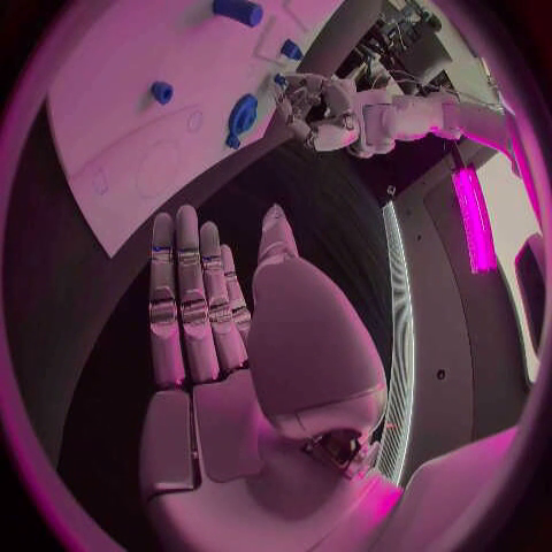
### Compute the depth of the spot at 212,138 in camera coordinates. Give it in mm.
188 mm from the camera.

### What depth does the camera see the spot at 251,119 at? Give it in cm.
That's 20.8 cm.

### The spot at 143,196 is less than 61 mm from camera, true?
No.

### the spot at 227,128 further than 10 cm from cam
Yes.

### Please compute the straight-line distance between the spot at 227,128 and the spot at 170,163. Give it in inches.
My estimate is 4.2 in.

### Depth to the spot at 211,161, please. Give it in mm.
228 mm, roughly.

